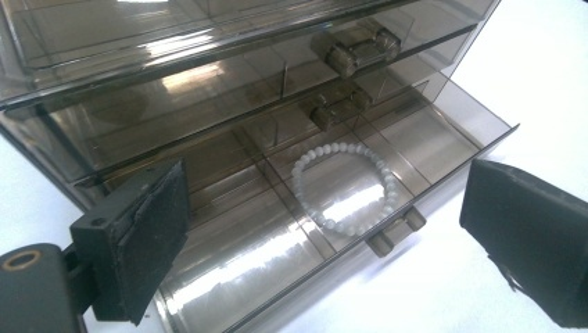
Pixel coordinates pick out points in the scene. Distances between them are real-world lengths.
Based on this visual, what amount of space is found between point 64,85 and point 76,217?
115 mm

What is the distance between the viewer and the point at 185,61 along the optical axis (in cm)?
8.5

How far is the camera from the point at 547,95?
270 millimetres

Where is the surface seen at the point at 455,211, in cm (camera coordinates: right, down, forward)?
(10.1, 2.8, 18.8)

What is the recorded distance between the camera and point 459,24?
16.9 cm

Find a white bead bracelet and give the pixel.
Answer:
[344,188]

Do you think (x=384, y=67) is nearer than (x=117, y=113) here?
No

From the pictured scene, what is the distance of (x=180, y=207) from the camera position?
0.087 metres

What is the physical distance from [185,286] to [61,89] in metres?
0.105

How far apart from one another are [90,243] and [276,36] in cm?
7.7

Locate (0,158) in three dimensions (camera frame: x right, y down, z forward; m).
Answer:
(-0.171, -0.005, 0.174)

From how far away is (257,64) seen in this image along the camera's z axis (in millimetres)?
102

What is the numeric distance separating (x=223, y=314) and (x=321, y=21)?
0.130 m

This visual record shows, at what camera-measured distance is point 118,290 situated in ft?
0.201

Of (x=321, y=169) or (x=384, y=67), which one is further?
(x=321, y=169)

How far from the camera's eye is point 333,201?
7.00 inches

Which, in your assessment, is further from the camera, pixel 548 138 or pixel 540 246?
pixel 548 138

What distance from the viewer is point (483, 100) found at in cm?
25.5
